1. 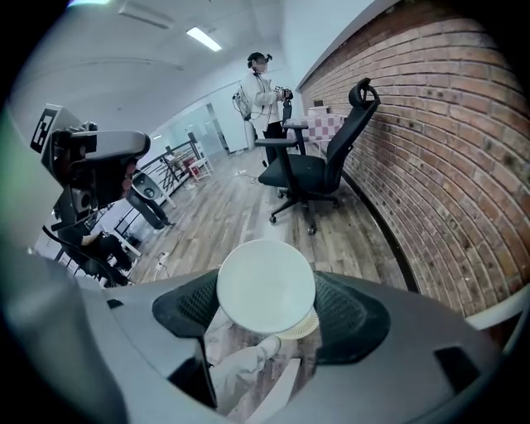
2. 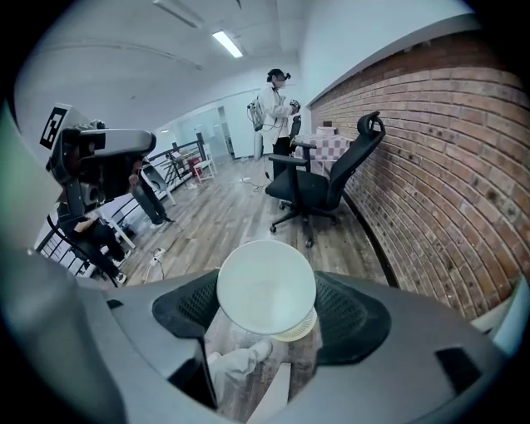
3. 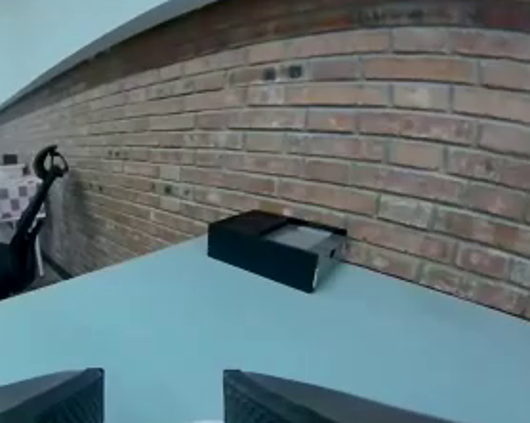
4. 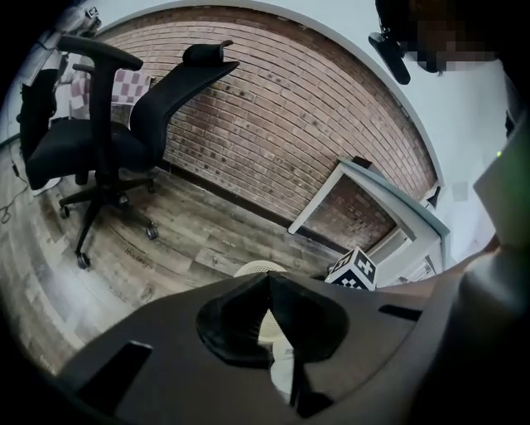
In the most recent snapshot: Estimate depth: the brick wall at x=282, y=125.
The brick wall at x=282, y=125 sits about 72.4 centimeters away.
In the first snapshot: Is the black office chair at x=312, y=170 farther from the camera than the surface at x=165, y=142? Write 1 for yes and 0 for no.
0
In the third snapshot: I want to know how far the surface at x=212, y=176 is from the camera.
Approximately 88.5 centimeters.
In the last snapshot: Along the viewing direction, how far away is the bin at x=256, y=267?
Estimated at 44.8 centimeters.
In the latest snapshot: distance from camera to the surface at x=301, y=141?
It's roughly 76.9 centimeters from the lens.
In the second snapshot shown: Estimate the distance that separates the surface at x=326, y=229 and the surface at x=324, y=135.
I'd say 117.9 centimeters.
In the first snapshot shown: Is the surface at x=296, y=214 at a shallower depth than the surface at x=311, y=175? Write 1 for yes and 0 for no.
0
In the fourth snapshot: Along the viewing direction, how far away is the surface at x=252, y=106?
Maybe 67.1 centimeters.
